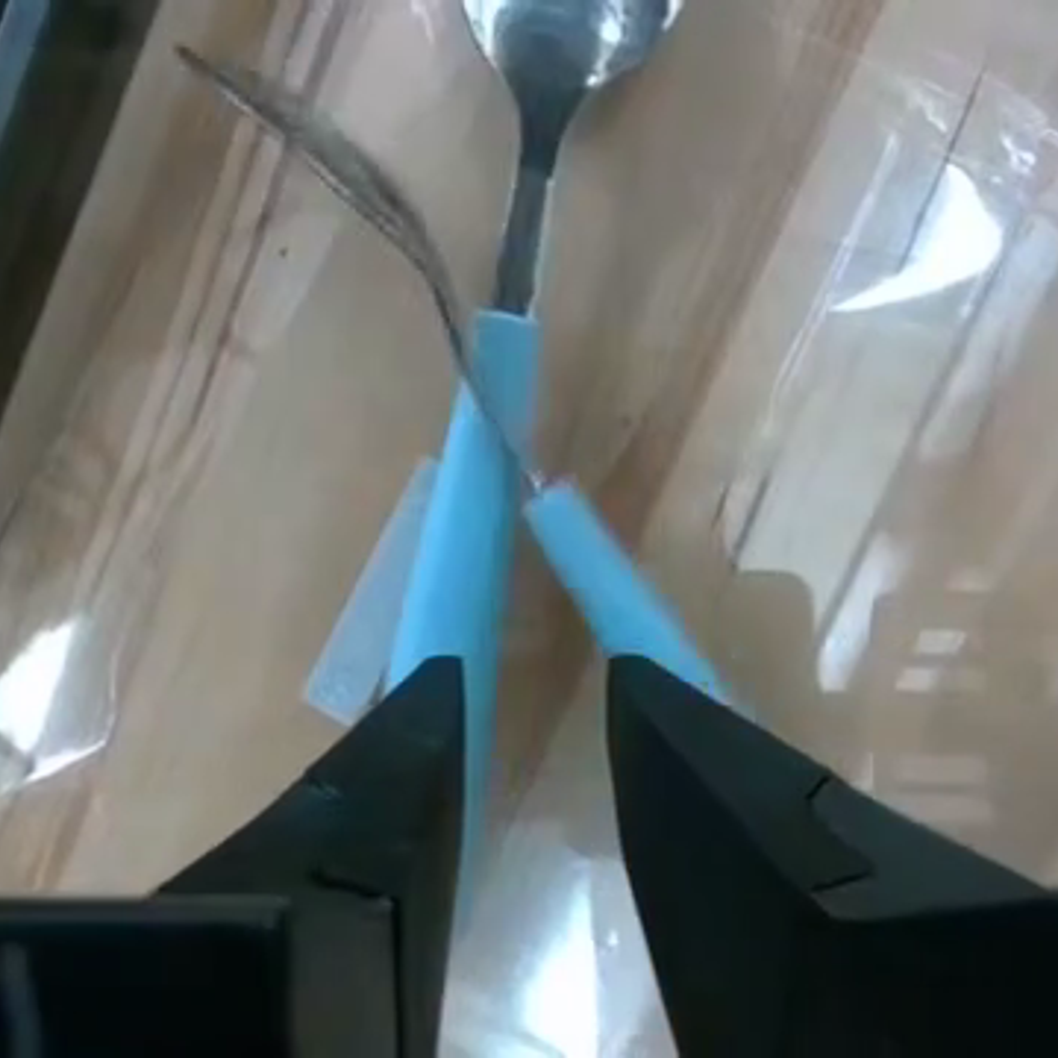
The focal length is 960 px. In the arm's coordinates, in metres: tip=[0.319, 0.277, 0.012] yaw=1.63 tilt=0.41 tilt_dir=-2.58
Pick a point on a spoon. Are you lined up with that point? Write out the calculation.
Spoon: at (495, 427)
Spot straight below the gripper: (549, 694)
Error right in the image ≈ -0.005 m
Error up in the image ≈ 0.031 m
Image right, in the arm's axes = (cos(yaw), sin(yaw)) = (cos(1.63), sin(1.63)) = (-0.059, 0.998)
Image up, in the arm's axes = (-sin(yaw), cos(yaw)) = (-0.998, -0.059)
Move = error right × image right + error up × image up = -0.005 × (-0.059, 0.998) + 0.031 × (-0.998, -0.059) = (-0.031, -0.007) m
New position = tip + move = (0.319, 0.277) + (-0.031, -0.007) = (0.288, 0.270) m
Length of the move = √((-0.031)² + (-0.007)²) = 0.032 m
Lined up (within 0.02 m)? 0.032 ≥ 0.02, so no
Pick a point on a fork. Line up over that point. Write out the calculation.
Fork: at (603, 577)
Spot straight below the gripper: (549, 694)
Error right in the image ≈ 0.007 m
Error up in the image ≈ 0.015 m
Image right, in the arm's axes = (cos(yaw), sin(yaw)) = (cos(1.63), sin(1.63)) = (-0.059, 0.998)
Image up, in the arm's axes = (-sin(yaw), cos(yaw)) = (-0.998, -0.059)
Move = error right × image right + error up × image up = 0.007 × (-0.059, 0.998) + 0.015 × (-0.998, -0.059) = (-0.015, 0.006) m
New position = tip + move = (0.319, 0.277) + (-0.015, 0.006) = (0.304, 0.283) m
Length of the move = √((-0.015)² + 0.006²) = 0.016 m
Lined up before moving (within 0.02 m)? 0.016 < 0.02, so yes
